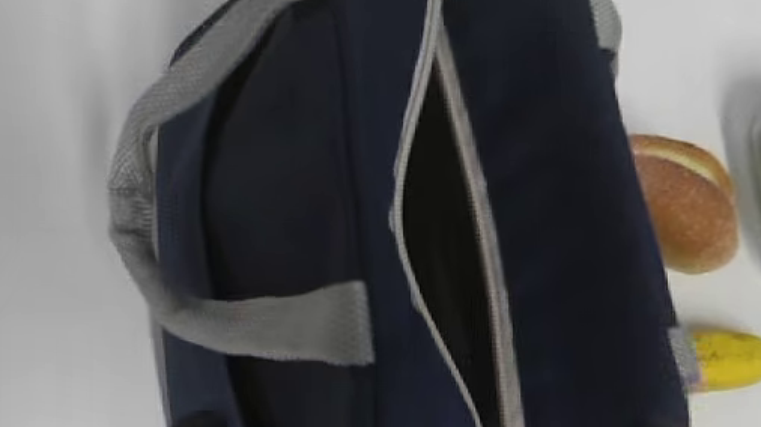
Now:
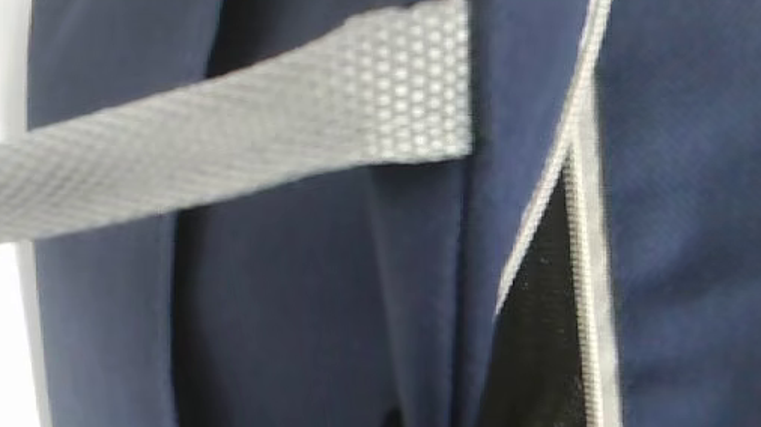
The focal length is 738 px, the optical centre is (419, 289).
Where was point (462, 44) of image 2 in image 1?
out of view
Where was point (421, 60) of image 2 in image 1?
out of view
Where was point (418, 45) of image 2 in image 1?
out of view
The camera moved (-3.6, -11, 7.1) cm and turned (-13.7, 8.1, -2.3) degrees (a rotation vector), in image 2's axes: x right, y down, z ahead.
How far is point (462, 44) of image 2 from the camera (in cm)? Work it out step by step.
Same point in image 1: out of view, so can't triangulate
Depth by eye ~ 8.5 cm
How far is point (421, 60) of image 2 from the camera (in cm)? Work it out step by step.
Same point in image 1: out of view, so can't triangulate
Depth by eye ~ 8.5 cm
